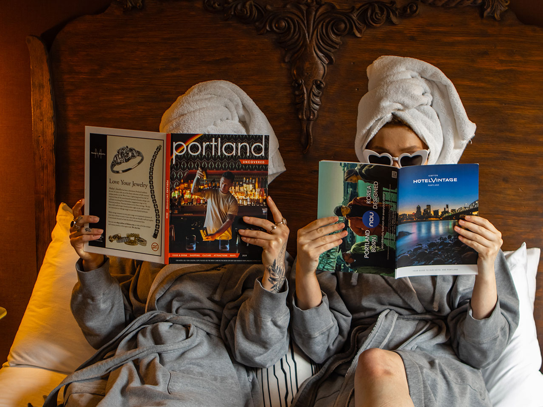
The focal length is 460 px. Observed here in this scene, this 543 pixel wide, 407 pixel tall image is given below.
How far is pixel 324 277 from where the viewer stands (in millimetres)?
1479

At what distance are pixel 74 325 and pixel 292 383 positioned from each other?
79 cm

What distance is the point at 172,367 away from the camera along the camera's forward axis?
1270mm

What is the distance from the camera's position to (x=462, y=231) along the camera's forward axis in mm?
1189

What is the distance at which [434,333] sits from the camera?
1.35 metres

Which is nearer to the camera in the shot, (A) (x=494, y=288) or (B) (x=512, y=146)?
(A) (x=494, y=288)

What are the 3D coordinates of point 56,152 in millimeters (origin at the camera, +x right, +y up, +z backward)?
(-908, 214, -1954)

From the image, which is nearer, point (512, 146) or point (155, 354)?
point (155, 354)

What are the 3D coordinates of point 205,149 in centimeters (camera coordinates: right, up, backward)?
(-18, 15, -127)

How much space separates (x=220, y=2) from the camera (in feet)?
5.92

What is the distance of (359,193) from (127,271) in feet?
3.00

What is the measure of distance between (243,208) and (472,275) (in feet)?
2.43

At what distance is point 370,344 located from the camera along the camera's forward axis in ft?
4.34

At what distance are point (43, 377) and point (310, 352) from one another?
0.88m

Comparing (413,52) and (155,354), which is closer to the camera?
(155,354)

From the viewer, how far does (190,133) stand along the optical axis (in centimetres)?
139

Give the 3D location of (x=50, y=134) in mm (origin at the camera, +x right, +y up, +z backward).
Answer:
(-920, 288, -1932)

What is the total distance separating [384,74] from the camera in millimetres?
1534

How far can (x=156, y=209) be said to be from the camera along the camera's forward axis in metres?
1.29

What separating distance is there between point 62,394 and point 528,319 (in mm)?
1483

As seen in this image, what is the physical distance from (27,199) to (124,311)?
0.93 metres
